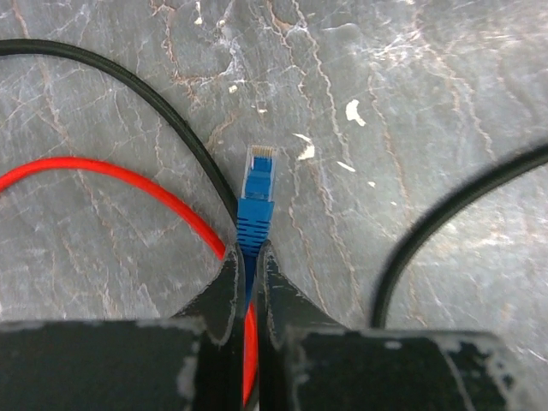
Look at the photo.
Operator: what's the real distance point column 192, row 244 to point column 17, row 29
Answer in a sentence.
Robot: The straight-line distance between point column 192, row 244 and point column 17, row 29 is 12.8cm.
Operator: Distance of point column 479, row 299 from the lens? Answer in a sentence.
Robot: Along the camera's viewing axis, point column 479, row 299 is 16.5cm out.
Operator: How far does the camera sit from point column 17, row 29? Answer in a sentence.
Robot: The photo places point column 17, row 29 at a depth of 16.6cm.
